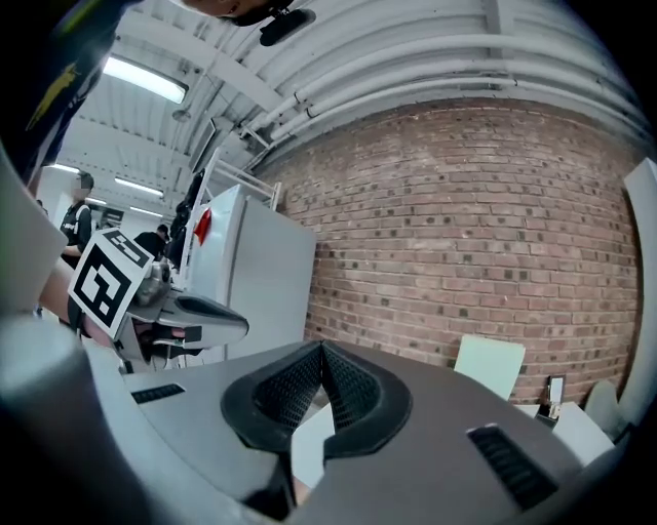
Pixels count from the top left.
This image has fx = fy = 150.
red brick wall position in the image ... x=462, y=236
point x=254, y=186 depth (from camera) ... 106.5 cm.
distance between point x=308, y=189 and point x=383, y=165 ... 56.7 cm.
